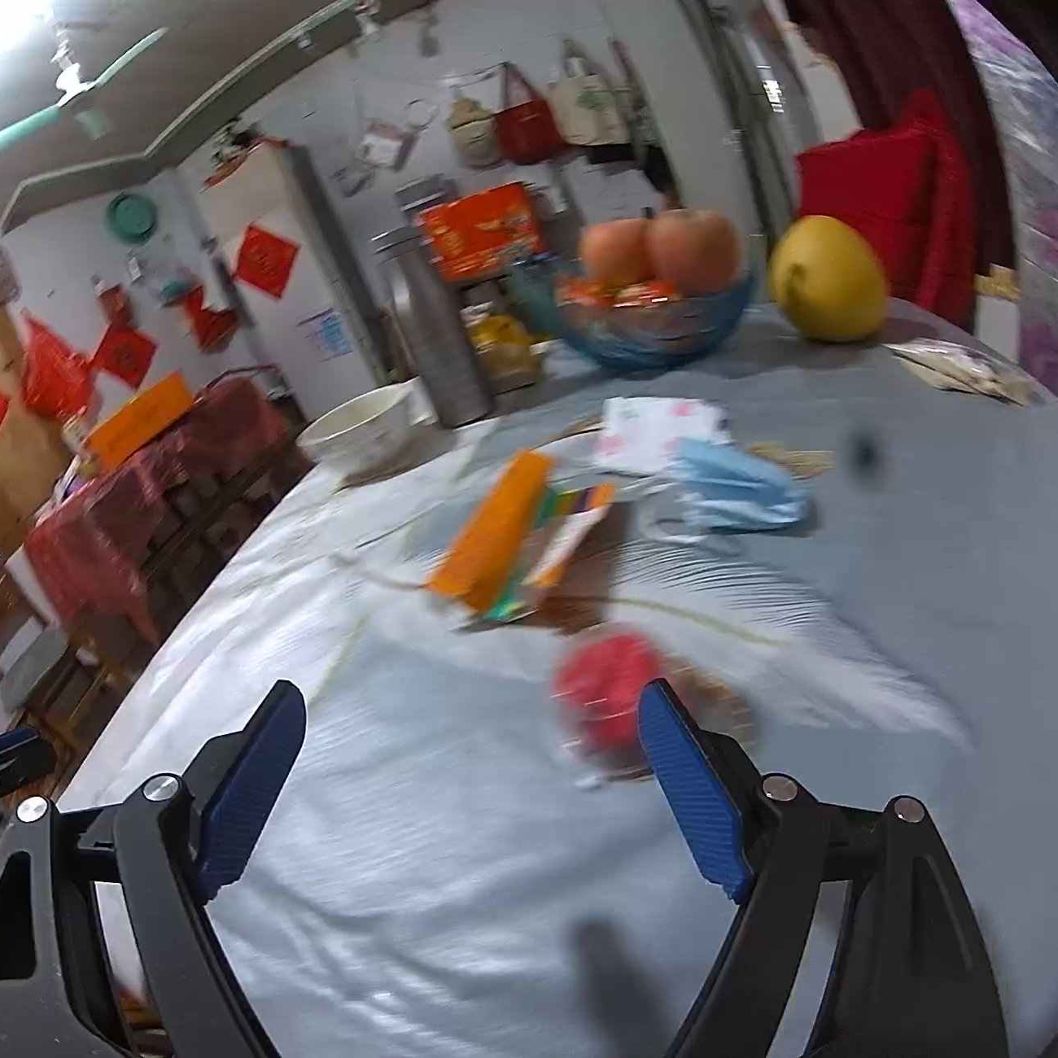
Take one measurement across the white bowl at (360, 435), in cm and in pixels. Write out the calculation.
True size ≈ 10.1 cm
Opposite edges: (313, 460), (413, 410)
Size in the image = √((413 − 313)² + (460 − 410)²) = 112 px
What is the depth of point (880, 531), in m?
0.180
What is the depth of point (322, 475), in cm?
48.0
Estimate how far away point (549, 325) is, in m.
0.434
